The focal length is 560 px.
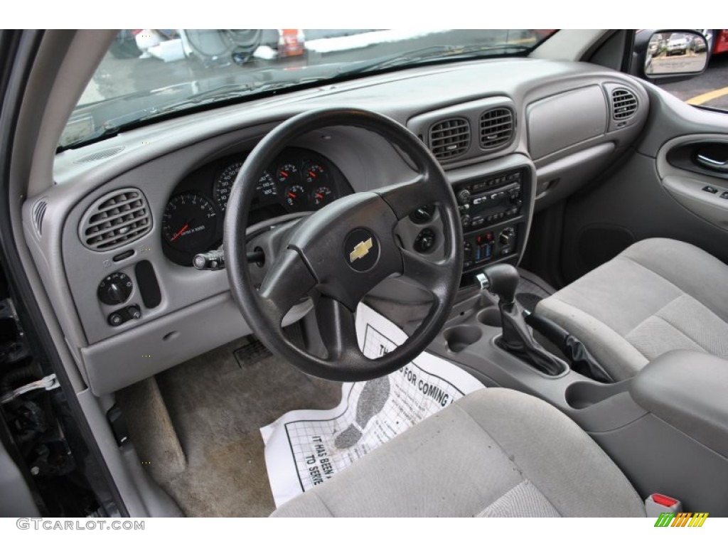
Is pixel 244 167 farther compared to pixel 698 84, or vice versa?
pixel 698 84

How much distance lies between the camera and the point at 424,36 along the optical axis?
1.88 m

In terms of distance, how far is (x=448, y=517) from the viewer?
1007 millimetres

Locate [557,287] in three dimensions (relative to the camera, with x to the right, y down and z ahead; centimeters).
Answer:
(83, 6, 242)

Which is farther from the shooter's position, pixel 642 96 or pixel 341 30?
pixel 642 96

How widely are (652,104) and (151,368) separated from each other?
6.27 feet

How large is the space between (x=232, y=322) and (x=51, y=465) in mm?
564

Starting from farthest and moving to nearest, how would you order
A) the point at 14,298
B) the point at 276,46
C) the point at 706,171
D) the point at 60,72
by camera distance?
the point at 706,171, the point at 276,46, the point at 14,298, the point at 60,72

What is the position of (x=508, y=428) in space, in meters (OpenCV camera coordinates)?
(0.29, 0.31, 1.14)

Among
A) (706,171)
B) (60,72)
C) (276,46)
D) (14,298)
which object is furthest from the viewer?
(706,171)

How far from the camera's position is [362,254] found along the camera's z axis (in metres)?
1.02

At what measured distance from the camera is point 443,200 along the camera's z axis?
1.16 m

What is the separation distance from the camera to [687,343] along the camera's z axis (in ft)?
4.83

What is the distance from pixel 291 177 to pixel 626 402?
91cm

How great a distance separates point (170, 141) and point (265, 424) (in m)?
1.04

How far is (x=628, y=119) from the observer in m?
2.01

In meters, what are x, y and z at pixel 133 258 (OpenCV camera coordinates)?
(-0.48, -0.03, 1.18)

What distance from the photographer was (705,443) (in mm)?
936

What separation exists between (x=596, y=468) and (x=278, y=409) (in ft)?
3.64

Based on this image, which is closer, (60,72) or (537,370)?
(60,72)

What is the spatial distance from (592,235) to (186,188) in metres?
1.65

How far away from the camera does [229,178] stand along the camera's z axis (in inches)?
52.9

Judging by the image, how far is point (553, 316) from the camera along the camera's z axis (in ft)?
5.08
